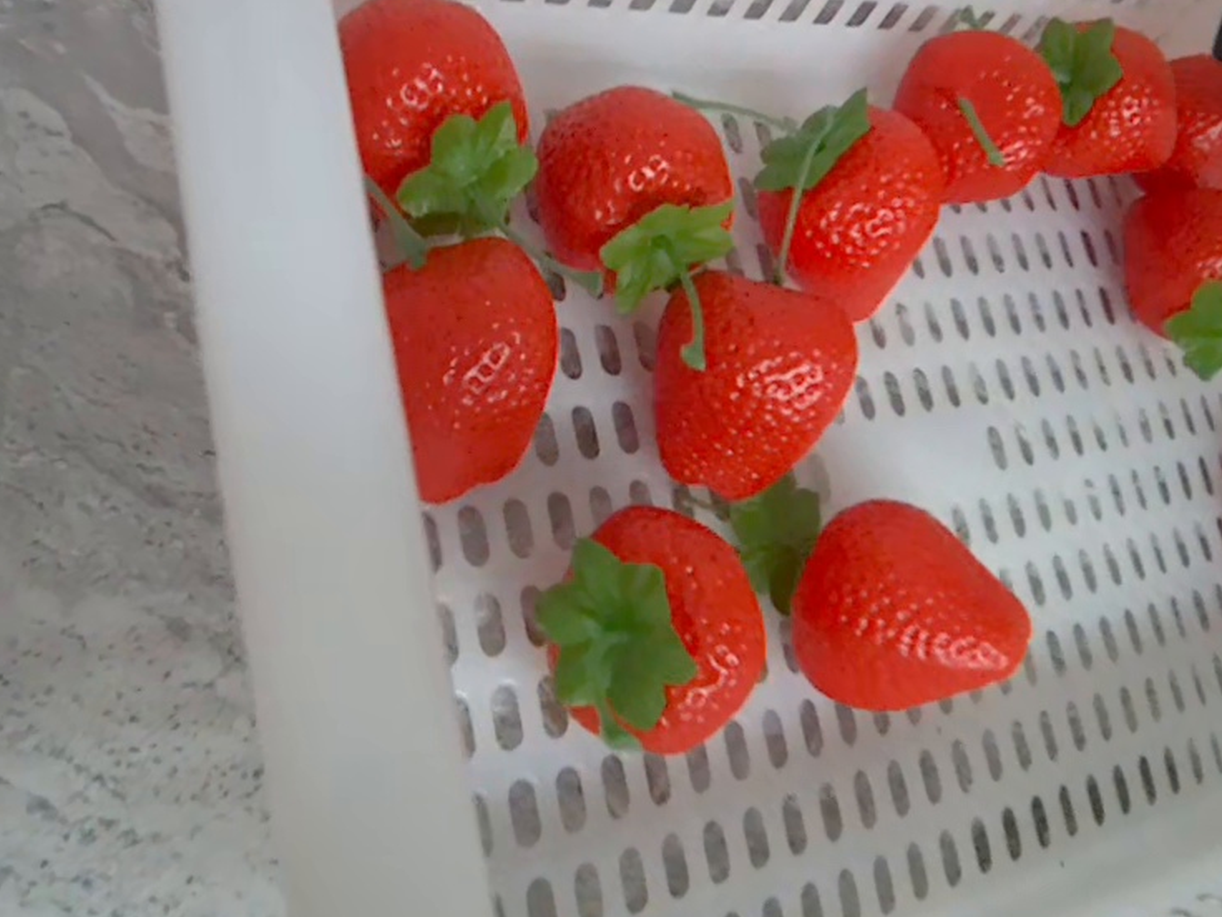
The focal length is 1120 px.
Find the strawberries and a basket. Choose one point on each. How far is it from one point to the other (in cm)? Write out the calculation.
Strawberries: at (749, 387), depth ~ 20.4 cm
Basket: at (244, 236), depth ~ 10.3 cm
Offset across the image ~ 6.7 cm
Depth offset = 20.4 - 10.3 = 10.1 cm
Distance = sqrt(offset across the image**2 + depth offset**2) = sqrt(6.7**2 + 10.1**2) = 12.1 cm
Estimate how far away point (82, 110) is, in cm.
20.6
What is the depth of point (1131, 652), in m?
0.273
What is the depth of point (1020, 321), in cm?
28.6
